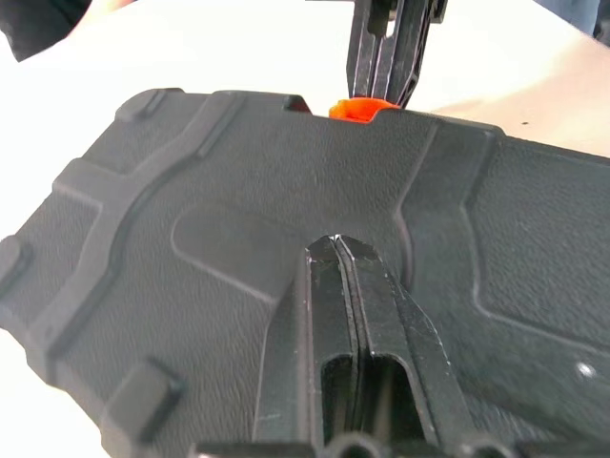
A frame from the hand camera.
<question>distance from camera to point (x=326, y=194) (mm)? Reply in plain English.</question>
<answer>Looks like 121 millimeters.</answer>
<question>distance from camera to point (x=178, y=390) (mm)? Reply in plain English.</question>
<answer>Looks like 100 millimeters.</answer>
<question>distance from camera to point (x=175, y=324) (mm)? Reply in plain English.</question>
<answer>Looks like 112 millimeters.</answer>
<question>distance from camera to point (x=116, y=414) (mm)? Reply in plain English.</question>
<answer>Looks like 102 millimeters.</answer>
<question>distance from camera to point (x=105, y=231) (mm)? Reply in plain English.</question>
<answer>Looks like 145 millimeters.</answer>
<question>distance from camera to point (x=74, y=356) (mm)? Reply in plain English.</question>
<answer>Looks like 119 millimeters.</answer>
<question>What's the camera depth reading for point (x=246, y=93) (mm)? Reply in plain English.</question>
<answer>163 millimeters.</answer>
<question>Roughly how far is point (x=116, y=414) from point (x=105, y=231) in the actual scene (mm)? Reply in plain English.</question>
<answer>Roughly 71 millimeters.</answer>
